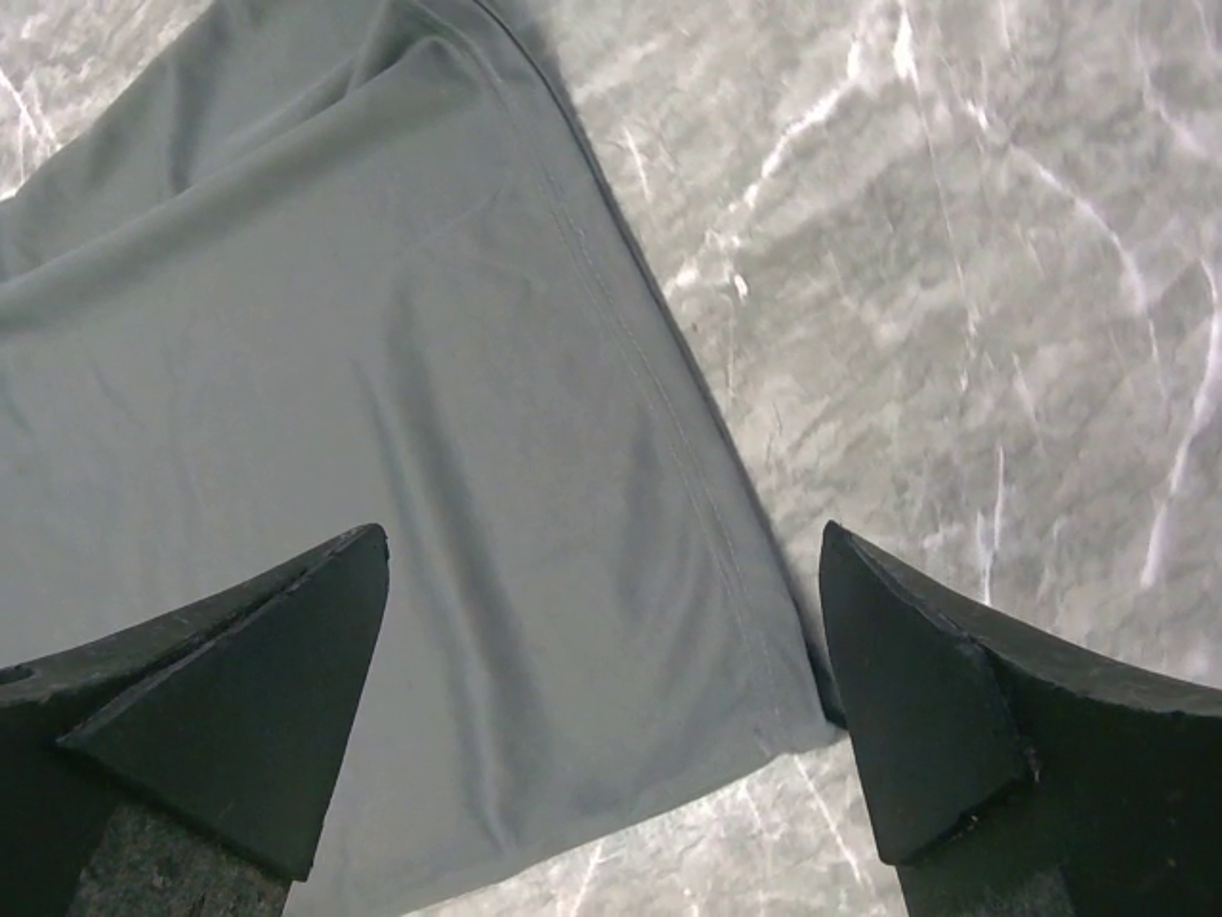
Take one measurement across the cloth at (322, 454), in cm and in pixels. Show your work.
True size ≈ 39.0 cm
Opposite edges: (152, 65), (506, 875)
Size in the image = √((506 - 152)² + (875 - 65)²) = 884 px
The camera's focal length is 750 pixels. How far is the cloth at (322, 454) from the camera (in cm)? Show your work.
Depth = focal length × true size / size in the image = 750 × 39.0 / 884 = 33.1 cm
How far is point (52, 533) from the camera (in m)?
0.371
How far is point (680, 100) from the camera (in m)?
0.268
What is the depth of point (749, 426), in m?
0.260
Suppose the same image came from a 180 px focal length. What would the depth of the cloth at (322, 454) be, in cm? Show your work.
Depth = focal length × true size / size in the image = 180 × 39.0 / 884 = 7.9 cm
